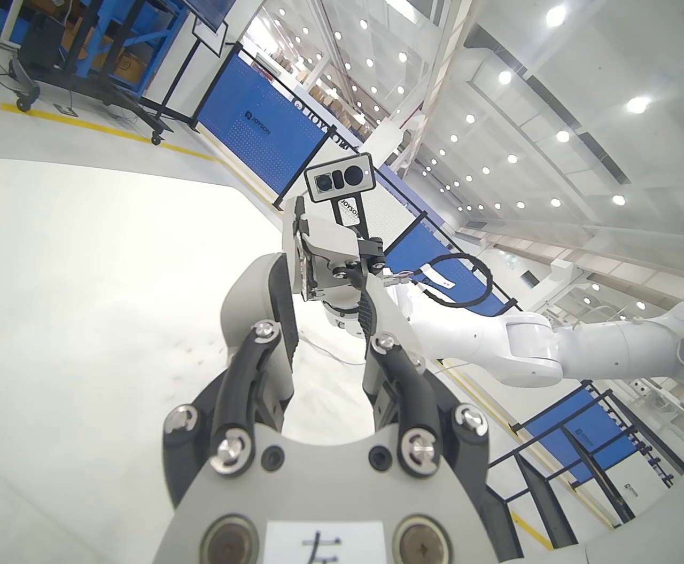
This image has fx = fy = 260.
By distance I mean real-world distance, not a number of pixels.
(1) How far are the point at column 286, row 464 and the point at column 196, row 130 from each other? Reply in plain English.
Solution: That's roughly 414 cm.
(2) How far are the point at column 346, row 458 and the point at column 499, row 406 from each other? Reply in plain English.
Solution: That's roughly 526 cm.
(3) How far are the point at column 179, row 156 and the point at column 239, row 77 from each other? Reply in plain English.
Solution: That's roughly 142 cm.
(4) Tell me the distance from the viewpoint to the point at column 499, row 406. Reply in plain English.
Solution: 407 cm, roughly.
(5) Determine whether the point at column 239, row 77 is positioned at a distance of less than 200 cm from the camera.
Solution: no
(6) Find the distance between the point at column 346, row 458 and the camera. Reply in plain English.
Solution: It's 6 cm away.
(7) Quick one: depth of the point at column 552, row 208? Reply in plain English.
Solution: I'd say 487 cm.
